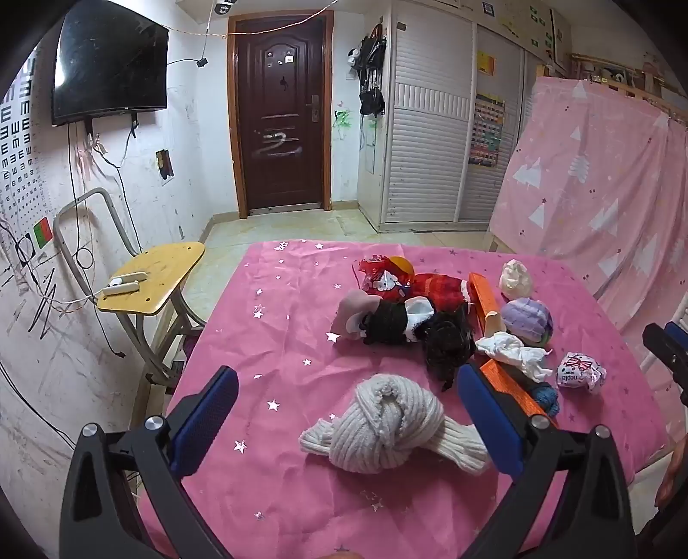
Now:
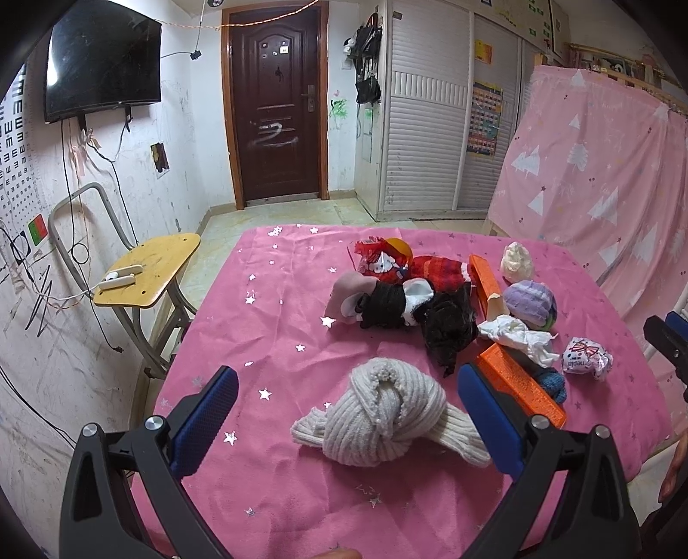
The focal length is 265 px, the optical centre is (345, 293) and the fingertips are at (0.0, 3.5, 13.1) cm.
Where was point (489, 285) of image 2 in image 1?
[487, 302]
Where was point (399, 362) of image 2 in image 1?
[401, 379]
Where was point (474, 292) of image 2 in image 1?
[472, 310]
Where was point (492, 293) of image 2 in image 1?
[490, 310]
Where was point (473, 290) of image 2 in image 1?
[471, 308]
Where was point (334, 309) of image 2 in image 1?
[339, 326]
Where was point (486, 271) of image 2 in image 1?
[485, 288]
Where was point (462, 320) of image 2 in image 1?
[461, 339]
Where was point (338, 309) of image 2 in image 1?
[343, 326]
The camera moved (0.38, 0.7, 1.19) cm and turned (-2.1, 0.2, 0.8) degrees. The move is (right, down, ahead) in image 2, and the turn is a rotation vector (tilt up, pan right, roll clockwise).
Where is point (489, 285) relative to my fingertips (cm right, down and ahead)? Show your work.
Match in image 1: (487, 302)
Lens distortion: too large to triangulate
Depth: about 23.9 cm
Right of the camera: about 14.4 cm
Down from the camera: about -0.8 cm
Offset = (right, down, depth) - fingertips = (14.4, -0.8, 23.9) - (0.0, 3.5, 13.1) = (14.4, -4.3, 10.8) cm
Would closing now pinch that exact spot? no
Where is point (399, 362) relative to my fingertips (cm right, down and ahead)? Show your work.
Match in image 1: (401, 379)
Lens distortion: small
With the camera's turn undone = (401, 379) rotated by (2.1, -0.2, -0.8) degrees = (401, 368)
Parallax in y = 368 - 362 = 6 px, too small to triangulate
Depth: about 14.0 cm
Right of the camera: about 2.9 cm
Down from the camera: about 3.8 cm
Offset = (right, down, depth) - fingertips = (2.9, 3.8, 14.0) - (0.0, 3.5, 13.1) = (2.9, 0.3, 0.9) cm
Would closing now pinch that exact spot? maybe
